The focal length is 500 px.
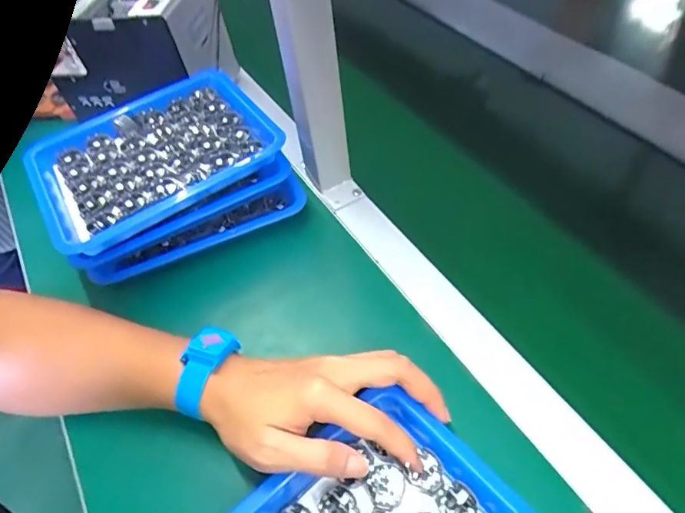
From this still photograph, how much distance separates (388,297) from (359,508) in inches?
7.20

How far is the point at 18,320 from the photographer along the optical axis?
0.41 m

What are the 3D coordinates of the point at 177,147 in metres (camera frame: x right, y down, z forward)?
(-0.165, -0.109, 0.499)

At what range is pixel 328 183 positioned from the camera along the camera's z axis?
52.9 centimetres

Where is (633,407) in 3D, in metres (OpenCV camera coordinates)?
(0.217, 0.113, 0.374)

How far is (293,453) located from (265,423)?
0.086ft

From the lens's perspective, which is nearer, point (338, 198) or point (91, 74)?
point (338, 198)

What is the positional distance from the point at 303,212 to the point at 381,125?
0.14 meters

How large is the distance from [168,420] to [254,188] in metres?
0.23

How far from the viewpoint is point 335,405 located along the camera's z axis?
321mm

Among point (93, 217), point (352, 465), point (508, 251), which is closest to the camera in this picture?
point (352, 465)

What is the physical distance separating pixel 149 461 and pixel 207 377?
9.2 centimetres

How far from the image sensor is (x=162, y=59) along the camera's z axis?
1.846ft

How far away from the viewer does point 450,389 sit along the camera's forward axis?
401 mm

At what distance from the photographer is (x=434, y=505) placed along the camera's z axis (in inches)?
12.97

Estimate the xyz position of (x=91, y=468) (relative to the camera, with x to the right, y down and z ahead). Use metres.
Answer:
(-0.194, 0.164, 0.388)

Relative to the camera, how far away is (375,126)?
56.9cm

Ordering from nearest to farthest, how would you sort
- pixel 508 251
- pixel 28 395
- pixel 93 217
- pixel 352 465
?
pixel 352 465
pixel 28 395
pixel 93 217
pixel 508 251

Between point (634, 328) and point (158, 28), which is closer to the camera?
point (634, 328)

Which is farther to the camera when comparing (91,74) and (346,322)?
(91,74)

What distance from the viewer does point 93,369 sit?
15.13 inches

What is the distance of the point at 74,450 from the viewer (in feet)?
1.29

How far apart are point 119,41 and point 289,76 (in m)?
0.24
